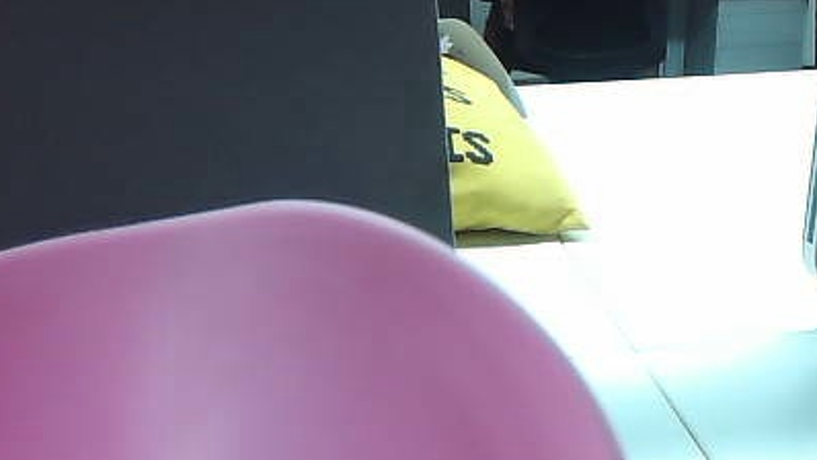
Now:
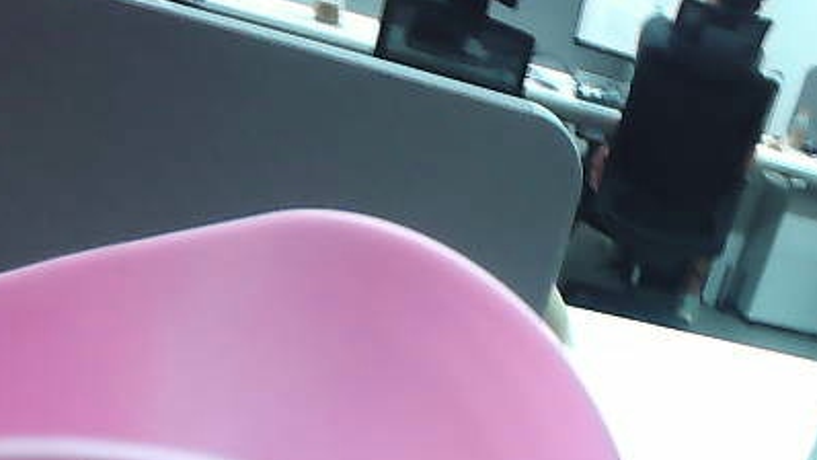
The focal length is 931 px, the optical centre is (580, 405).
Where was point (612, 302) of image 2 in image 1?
hidden
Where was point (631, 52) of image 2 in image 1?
out of view
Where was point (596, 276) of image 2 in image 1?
hidden
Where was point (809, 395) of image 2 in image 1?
[799, 98]
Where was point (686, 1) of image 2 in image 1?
out of view
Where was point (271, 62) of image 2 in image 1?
out of view
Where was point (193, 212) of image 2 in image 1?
out of view
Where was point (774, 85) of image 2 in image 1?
out of view
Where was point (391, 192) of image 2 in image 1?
out of view
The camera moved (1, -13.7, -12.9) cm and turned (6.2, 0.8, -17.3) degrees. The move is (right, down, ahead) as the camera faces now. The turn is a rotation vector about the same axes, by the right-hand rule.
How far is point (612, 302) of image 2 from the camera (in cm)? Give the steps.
Match in image 1: hidden, so can't triangulate
Estimated depth ≈ 324.1 cm
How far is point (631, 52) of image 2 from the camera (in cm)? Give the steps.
Match in image 1: out of view, so can't triangulate
Estimated depth ≈ 345.4 cm
